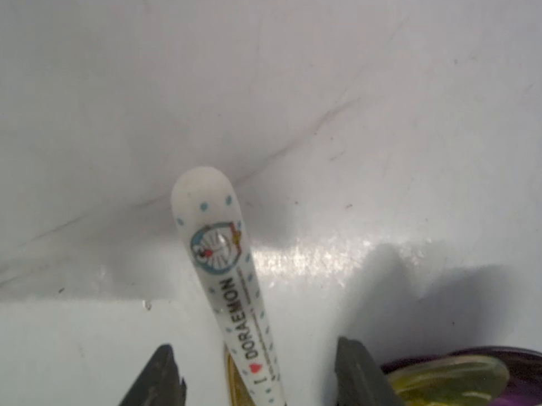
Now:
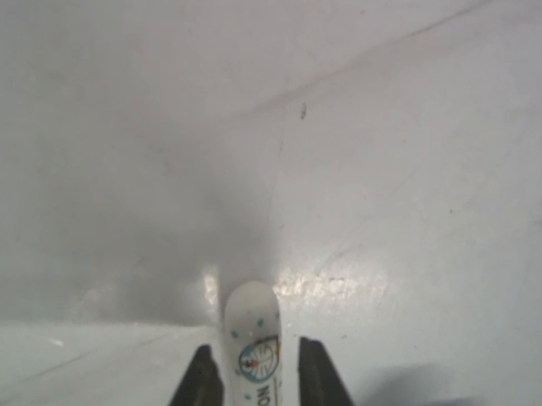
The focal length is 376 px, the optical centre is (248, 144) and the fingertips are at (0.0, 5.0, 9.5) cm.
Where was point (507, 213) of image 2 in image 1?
[519, 64]
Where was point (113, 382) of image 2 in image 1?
[112, 249]
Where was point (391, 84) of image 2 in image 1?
out of view
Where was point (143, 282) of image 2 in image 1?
[132, 141]
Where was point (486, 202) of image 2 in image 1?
[494, 50]
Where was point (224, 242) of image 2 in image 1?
[213, 93]
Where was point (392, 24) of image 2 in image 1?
out of view
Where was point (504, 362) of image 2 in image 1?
[528, 238]
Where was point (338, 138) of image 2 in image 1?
out of view
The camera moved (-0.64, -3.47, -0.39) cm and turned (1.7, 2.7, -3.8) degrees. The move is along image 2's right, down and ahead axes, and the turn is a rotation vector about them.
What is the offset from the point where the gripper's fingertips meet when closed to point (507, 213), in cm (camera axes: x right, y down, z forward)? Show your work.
Same point in image 1: (519, 64)
Lens distortion: small
With the camera's turn undone = (519, 64) rotated by (-1.7, -2.7, 3.8) degrees = (496, 95)
Parallax in y = 95 - 213 = -118 px
Pixels from centre = 95 - 144 = -49 px
Depth = (focal length × move down - pixels from centre × move ahead) / parallax = (376 × (-3.47) - (-49) × (-0.39)) / (-118) = (-1304.72 - 19.11) / (-118) = -1323.83 / (-118) = 11.2 cm
Right of the camera ≈ 7.7 cm
Down from the camera ≈ 1.9 cm
From the fingertips = (right, down, depth) - fingertips = (7.7, 1.9, 11.2) - (0.0, 5.0, 9.5) = (7.7, -3.1, 1.7) cm
Would closing now pinch that exact spot? no
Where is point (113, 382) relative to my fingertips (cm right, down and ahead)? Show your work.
Same point in image 1: (112, 249)
Lens distortion: small
With the camera's turn undone = (112, 249) rotated by (-1.7, -2.7, 3.8) degrees = (83, 253)
Parallax in y = 253 - 382 = -129 px
Pixels from centre = 253 - 144 = 109 px
Depth = (focal length × move down - pixels from centre × move ahead) / parallax = (376 × (-3.47) - 109 × (-0.39)) / (-129) = (-1304.72 - (-42.51)) / (-129) = -1262.21 / (-129) = 9.8 cm
Right of the camera ≈ -3.5 cm
Down from the camera ≈ 5.8 cm
From the fingertips = (right, down, depth) - fingertips = (-3.5, 5.8, 9.8) - (0.0, 5.0, 9.5) = (-3.5, 0.8, 0.3) cm
Would closing now pinch that exact spot? maybe
